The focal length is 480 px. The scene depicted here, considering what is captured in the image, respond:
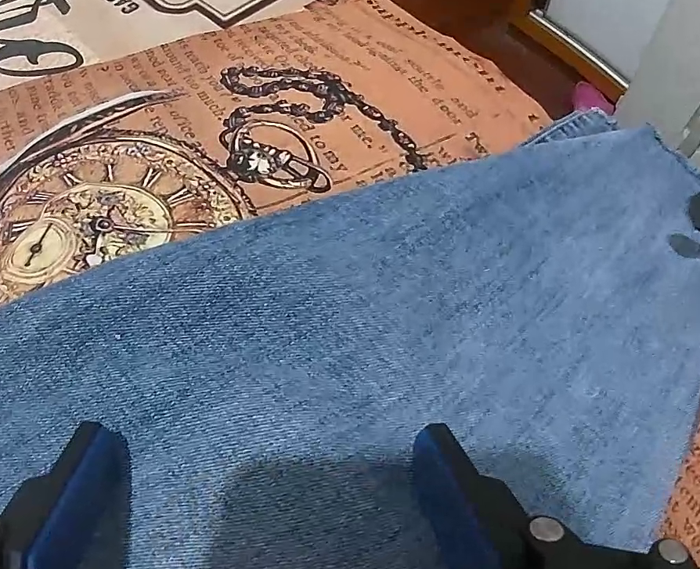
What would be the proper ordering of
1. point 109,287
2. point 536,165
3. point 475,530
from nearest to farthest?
point 475,530
point 109,287
point 536,165

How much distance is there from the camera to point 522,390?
13.5cm

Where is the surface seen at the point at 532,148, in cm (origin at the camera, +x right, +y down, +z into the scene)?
(8.6, -6.3, 20.7)

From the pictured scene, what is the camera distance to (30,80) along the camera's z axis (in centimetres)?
22.2

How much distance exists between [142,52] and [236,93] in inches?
2.98

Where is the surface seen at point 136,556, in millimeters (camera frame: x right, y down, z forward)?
(-45, 61, 87)

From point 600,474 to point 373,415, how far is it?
0.076 meters

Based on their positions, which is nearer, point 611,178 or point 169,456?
point 169,456

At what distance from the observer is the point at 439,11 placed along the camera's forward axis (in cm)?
123.3

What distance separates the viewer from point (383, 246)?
0.496 feet

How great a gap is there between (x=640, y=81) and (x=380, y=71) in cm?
73.8

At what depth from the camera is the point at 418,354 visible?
13.3 centimetres

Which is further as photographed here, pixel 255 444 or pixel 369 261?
pixel 369 261

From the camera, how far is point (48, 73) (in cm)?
22.7

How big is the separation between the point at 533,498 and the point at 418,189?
0.109 m

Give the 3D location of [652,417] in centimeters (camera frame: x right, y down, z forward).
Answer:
(10.8, 4.3, 13.9)

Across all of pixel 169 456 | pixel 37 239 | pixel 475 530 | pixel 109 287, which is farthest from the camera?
pixel 37 239

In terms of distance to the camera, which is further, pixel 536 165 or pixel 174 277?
pixel 536 165

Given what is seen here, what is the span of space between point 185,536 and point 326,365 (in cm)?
5.6

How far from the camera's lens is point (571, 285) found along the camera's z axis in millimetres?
166

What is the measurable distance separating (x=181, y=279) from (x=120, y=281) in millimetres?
17

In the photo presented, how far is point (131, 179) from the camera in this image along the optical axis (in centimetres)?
19.9

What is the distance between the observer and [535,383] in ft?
0.451
